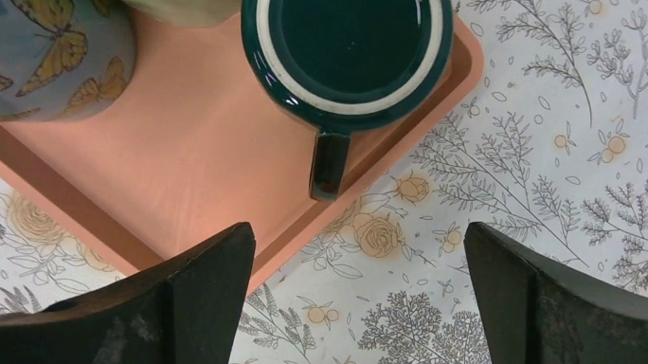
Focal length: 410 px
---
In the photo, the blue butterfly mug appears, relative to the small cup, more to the left.
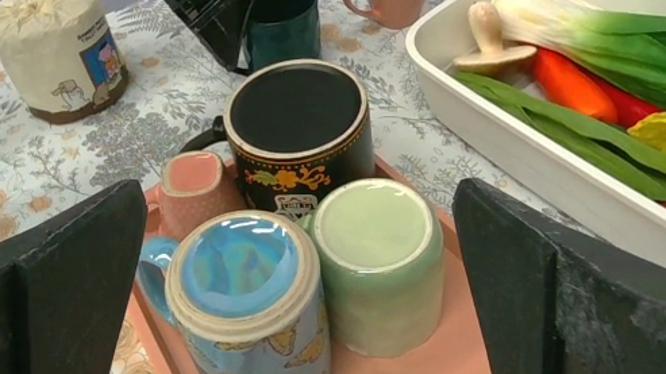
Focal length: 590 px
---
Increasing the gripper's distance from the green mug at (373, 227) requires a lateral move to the left.
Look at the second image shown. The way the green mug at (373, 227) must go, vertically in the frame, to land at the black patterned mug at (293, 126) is up.
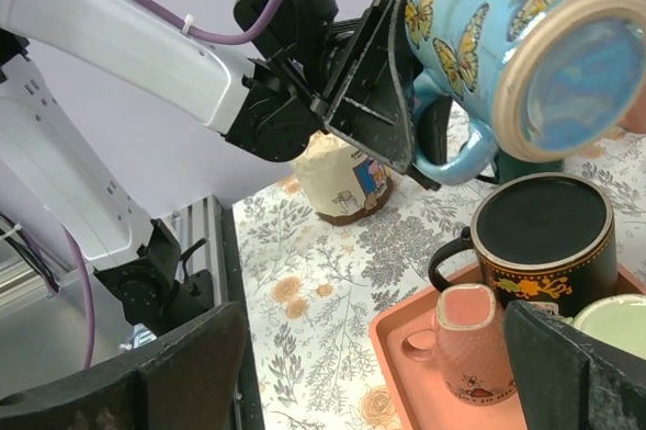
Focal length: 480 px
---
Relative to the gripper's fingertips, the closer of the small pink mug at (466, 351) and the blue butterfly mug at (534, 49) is the blue butterfly mug.
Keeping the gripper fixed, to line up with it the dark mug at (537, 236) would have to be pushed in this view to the left.
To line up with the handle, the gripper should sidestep right.
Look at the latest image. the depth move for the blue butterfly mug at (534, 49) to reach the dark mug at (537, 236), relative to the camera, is farther
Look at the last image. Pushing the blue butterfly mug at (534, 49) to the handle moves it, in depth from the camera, farther
